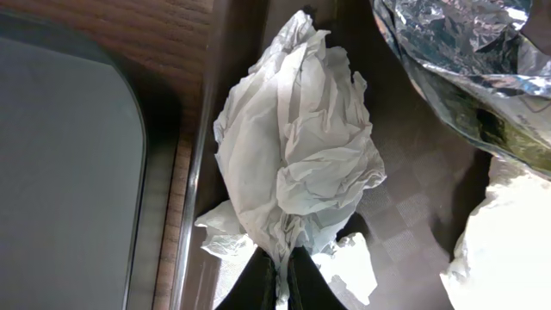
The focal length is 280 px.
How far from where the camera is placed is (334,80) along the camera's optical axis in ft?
0.290

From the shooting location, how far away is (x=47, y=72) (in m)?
0.104

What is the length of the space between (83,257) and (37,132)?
5.7cm

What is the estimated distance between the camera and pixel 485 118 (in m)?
0.071

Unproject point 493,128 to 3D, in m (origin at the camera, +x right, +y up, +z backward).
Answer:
(0.055, 0.007, -0.071)

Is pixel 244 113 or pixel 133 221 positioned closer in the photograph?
pixel 244 113

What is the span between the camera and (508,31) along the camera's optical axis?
0.300 feet

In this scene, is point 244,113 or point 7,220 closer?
point 244,113

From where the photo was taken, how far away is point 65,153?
11.2 cm

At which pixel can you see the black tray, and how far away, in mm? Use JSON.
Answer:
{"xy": [60, 173], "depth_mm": 114}

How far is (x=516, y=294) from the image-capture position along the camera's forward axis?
0.302 ft

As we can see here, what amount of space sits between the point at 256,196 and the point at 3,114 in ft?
0.354

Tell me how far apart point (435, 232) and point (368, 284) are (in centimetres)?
3.5

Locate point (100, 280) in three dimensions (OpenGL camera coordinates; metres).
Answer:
(-0.081, -0.057, -0.127)

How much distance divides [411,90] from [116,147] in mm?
115

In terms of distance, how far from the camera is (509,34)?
3.60 inches

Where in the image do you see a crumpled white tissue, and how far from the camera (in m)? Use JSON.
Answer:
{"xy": [294, 146], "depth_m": 0.084}

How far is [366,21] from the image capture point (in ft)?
0.318
